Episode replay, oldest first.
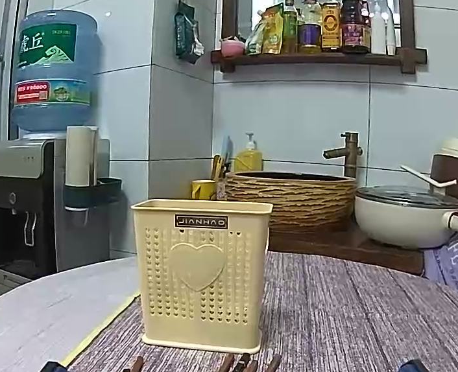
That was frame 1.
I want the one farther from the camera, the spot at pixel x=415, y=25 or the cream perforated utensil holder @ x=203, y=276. spot at pixel x=415, y=25
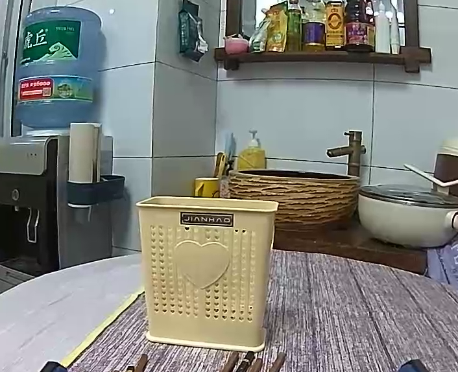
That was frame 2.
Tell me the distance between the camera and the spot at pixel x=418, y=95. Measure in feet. 4.0
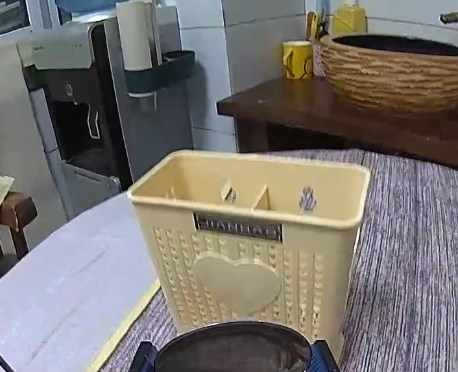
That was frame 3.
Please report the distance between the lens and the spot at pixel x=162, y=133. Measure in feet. 3.6
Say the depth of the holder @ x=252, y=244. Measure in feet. 0.7
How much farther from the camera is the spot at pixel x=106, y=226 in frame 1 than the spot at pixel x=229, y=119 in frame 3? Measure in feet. 0.6
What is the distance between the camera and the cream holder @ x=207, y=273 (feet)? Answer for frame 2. 1.3
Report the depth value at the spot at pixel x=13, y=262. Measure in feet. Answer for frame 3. 2.1
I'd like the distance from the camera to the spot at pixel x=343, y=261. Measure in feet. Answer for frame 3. 0.7
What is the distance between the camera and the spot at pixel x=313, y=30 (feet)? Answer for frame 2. 4.2
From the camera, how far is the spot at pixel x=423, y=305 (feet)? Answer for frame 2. 1.7
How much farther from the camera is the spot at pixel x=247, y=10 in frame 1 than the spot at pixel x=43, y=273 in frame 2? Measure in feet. 1.3
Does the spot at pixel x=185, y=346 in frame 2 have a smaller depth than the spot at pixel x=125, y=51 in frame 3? yes
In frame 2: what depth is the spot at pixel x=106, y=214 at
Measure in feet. 4.1
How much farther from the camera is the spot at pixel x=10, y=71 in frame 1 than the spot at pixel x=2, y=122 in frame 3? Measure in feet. 0.7
